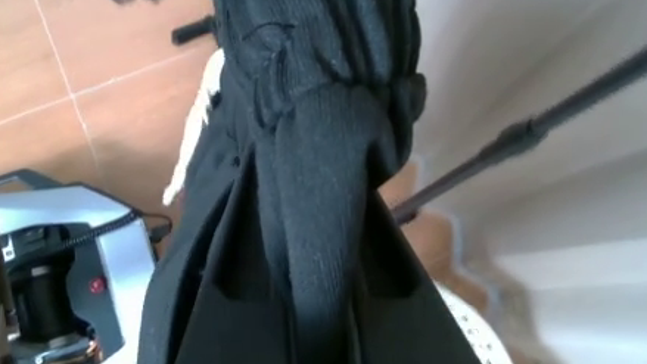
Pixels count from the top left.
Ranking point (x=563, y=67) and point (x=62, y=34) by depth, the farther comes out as point (x=62, y=34).
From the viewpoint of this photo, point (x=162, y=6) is 4.7 ft away.
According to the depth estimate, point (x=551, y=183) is 3.4 ft from the camera.
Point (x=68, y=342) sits 3.1 ft from the camera.
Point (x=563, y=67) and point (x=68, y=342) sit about 3.6 ft from each other.
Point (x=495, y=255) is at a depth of 3.9 ft.
